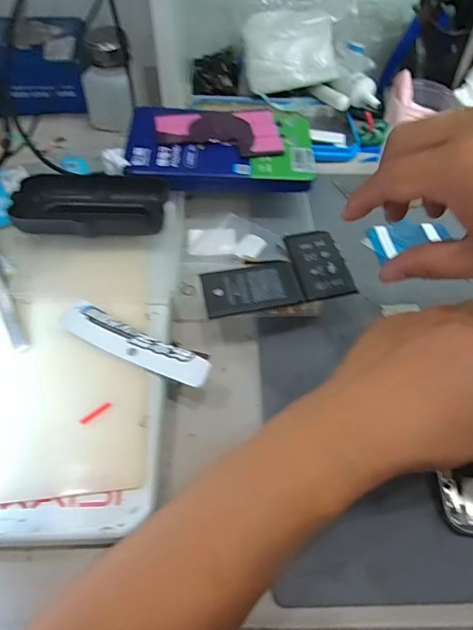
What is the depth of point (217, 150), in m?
0.337
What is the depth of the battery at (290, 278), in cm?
28.8
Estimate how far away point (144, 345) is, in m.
0.252
